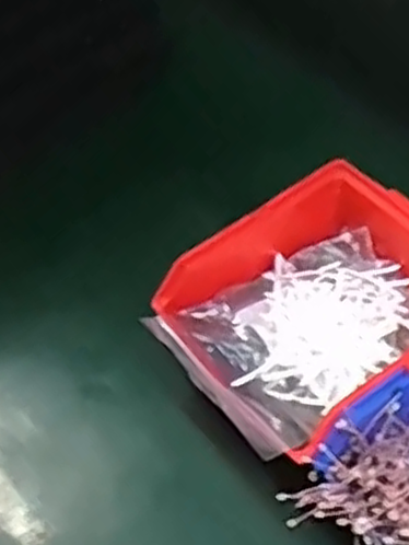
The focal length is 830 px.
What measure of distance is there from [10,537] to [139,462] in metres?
0.073

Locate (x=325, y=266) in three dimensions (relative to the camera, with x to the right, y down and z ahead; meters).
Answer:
(0.066, -0.003, 0.459)

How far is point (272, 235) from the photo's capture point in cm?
45.3

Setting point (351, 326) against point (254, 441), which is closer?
point (254, 441)

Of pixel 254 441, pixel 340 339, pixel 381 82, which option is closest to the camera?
pixel 254 441

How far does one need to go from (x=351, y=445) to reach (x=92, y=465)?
5.37 inches

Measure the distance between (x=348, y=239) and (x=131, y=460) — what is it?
0.553 feet

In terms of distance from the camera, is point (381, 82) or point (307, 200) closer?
point (307, 200)

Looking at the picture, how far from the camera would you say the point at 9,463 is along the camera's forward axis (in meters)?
0.423

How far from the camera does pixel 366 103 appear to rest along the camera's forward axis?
3.503ft

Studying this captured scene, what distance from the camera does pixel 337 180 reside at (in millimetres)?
457

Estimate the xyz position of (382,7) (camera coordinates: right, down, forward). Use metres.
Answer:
(0.207, -0.310, 0.975)

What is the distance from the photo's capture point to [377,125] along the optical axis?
1103 millimetres

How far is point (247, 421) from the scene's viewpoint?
1.195 ft

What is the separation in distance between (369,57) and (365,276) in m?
0.641

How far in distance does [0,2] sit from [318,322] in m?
0.294

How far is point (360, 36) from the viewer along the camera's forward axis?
99.4 cm

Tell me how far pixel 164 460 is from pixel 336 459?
0.093m

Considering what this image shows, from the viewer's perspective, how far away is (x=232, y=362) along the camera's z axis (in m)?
0.406

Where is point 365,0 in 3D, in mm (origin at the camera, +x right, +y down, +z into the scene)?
(185, -312, 958)

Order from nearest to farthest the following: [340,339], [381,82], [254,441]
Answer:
[254,441] < [340,339] < [381,82]

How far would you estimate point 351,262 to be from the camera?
46.6cm

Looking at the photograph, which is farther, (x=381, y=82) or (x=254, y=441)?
(x=381, y=82)
